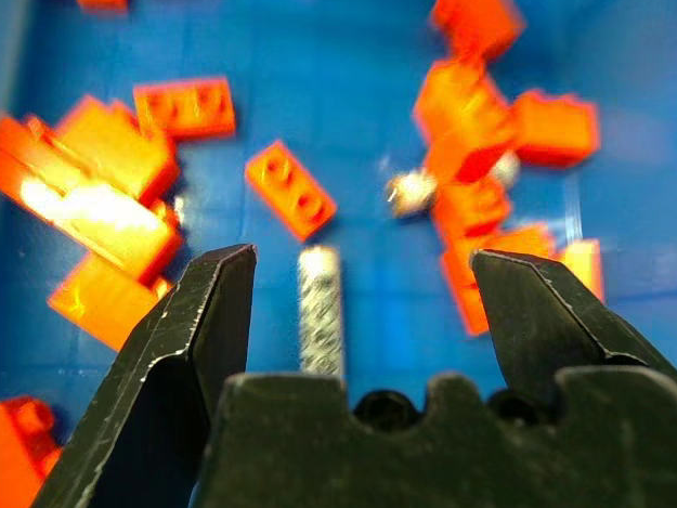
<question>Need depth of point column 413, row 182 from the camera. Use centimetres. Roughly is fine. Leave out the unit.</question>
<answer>15</answer>
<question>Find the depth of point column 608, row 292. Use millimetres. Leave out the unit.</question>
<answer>151</answer>
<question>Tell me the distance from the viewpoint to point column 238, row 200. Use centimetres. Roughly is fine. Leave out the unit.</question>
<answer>14</answer>
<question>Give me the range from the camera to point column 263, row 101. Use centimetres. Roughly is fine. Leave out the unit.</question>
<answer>16</answer>
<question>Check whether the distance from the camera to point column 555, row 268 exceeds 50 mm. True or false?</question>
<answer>true</answer>
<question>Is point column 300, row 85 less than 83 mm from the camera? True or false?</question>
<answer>false</answer>
